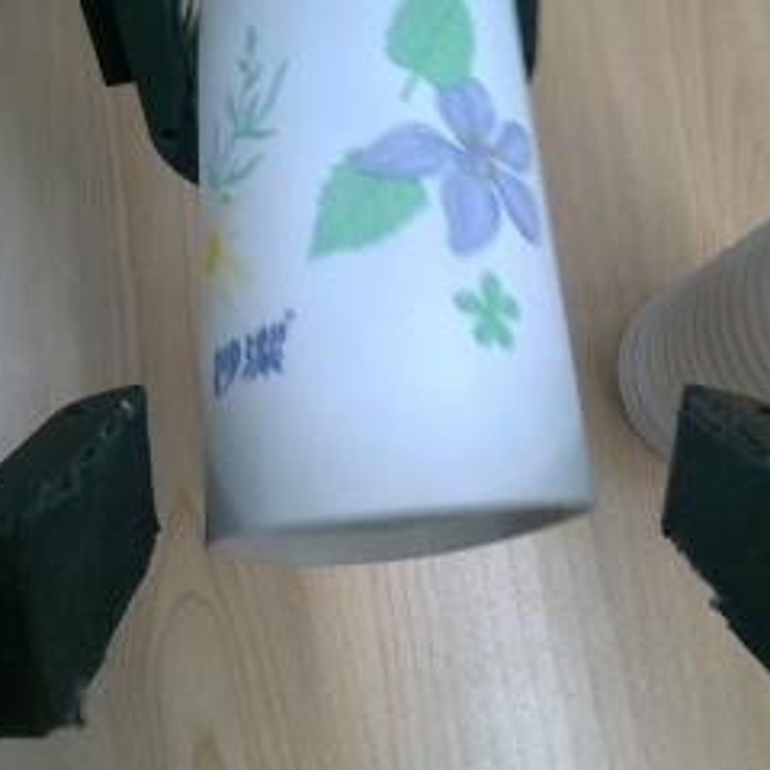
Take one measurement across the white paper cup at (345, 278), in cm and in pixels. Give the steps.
Physical span ≈ 4.5 cm
Edge pixels: (211, 284), (554, 269)
Span in pixels = √((554 - 211)² + (284 - 269)²) = 343 px
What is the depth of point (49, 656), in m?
0.067
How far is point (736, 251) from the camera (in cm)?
19.4
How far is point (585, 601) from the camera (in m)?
0.225
